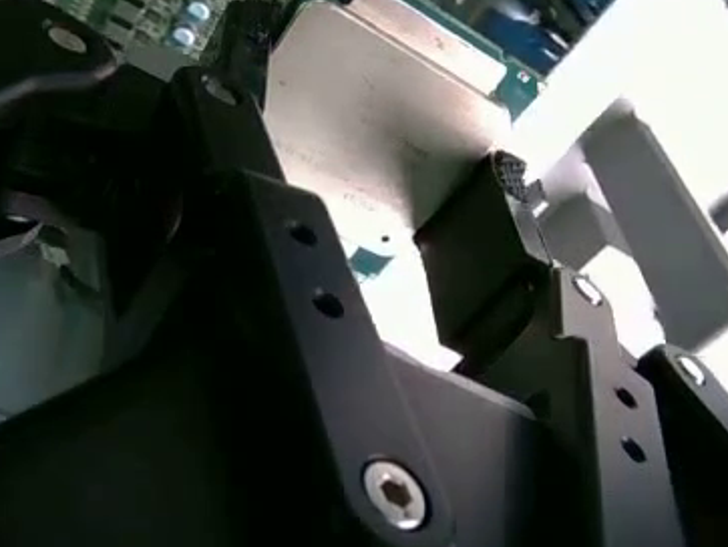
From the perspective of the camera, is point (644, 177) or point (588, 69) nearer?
point (588, 69)

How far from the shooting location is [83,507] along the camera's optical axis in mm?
61

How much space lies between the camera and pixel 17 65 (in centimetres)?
9.4

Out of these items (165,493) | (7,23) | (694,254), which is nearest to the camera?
(165,493)

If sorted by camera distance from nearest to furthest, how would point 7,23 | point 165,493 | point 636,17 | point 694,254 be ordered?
point 165,493 → point 7,23 → point 636,17 → point 694,254

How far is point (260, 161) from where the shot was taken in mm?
102

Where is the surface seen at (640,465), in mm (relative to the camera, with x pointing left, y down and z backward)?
(-32, 22, -93)

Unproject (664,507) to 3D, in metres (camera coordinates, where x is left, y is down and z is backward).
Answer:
(-0.033, 0.026, -0.089)

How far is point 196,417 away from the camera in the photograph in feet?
0.243

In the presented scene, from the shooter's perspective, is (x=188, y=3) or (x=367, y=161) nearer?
(x=367, y=161)

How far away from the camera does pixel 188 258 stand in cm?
9.5

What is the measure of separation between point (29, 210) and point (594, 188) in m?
0.334

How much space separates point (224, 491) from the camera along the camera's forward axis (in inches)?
2.74

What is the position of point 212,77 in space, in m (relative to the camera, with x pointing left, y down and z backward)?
(0.022, -0.028, -0.114)

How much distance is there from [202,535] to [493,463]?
3.7 cm

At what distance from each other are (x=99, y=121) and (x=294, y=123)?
0.155 feet

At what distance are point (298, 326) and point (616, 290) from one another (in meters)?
0.391

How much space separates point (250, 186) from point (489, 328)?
2.51 inches

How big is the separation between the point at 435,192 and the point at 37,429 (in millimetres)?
108

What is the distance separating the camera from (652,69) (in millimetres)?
358

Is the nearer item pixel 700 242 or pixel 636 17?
pixel 636 17

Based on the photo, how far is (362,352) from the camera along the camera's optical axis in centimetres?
8.0

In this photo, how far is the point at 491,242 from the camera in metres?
0.147
